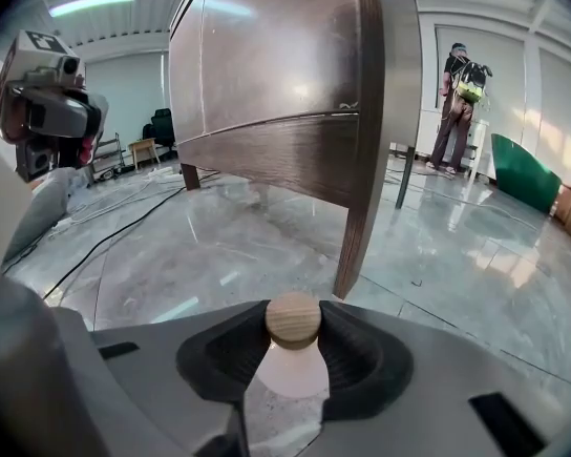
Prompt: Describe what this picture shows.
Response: A gripper holds a small round wooden piece above a shiny grey tiled floor, with a dark brown piece of furniture in front and a person standing in the background.

Prompt: Where along the depth axis is the spot at pixel (361, 214), counting from the camera, in centimeters? Reply in plain English.
Response: 14 cm from the camera.

Prompt: How far is the spot at pixel (361, 214) from the spot at pixel (296, 370), in centimeters? Reply in plain English.
Response: Around 18 cm, point to point.

Prompt: I want to know how far the surface at (366, 214) is from the camera. Report lengths in centimeters. Reply in plain English.
Response: The depth is 13 cm.

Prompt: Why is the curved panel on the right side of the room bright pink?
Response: It isn't pink; it's green.

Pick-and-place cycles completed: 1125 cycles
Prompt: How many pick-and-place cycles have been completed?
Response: 1125 cycles have been completed.

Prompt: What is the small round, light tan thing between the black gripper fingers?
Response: It looks like a round piece of wood with visible grain.

